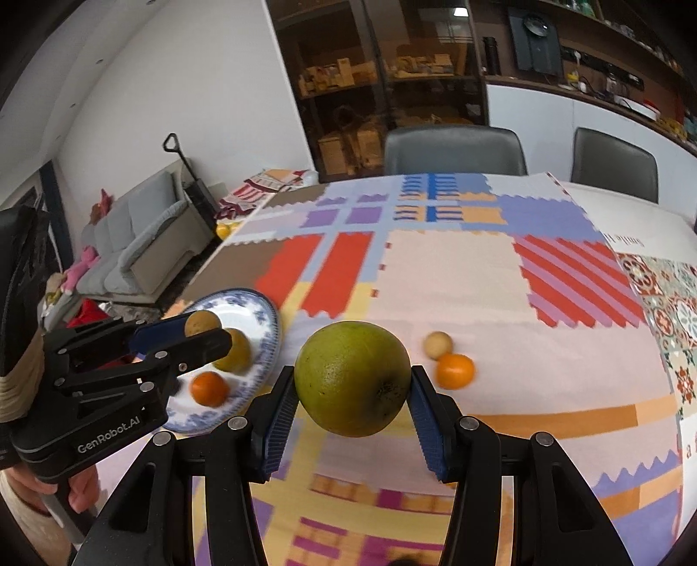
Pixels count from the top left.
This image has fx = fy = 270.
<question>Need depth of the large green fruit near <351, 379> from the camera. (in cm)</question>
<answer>9.0 centimetres</answer>
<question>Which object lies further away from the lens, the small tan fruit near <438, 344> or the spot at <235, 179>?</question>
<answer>the spot at <235, 179></answer>
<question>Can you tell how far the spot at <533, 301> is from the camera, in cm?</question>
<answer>25.8 centimetres</answer>
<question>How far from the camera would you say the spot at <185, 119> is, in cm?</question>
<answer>134.8 centimetres</answer>
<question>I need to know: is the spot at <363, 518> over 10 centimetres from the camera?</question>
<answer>yes</answer>
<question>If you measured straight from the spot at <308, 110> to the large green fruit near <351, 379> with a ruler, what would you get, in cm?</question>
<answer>135.4 centimetres</answer>
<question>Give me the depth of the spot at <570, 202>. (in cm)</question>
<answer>38.6 centimetres</answer>
